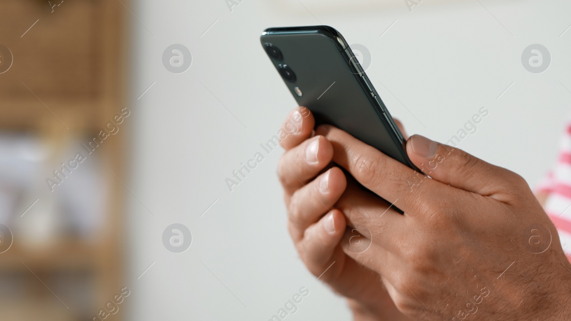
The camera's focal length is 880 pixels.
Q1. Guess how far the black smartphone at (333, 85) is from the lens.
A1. approximately 0.462 m

